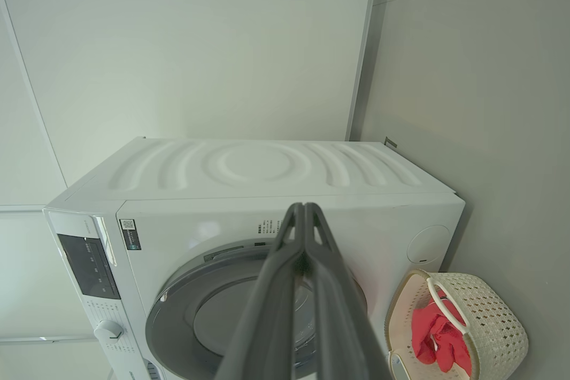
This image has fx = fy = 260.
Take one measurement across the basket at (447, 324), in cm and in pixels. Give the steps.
Real size ~ 27.6 cm
Opposite edges: (385, 324), (521, 324)
Apparent size = 521 - 385 = 136 px
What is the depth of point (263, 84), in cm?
91.6
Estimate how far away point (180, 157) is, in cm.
67.3
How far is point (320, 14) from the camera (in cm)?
82.8
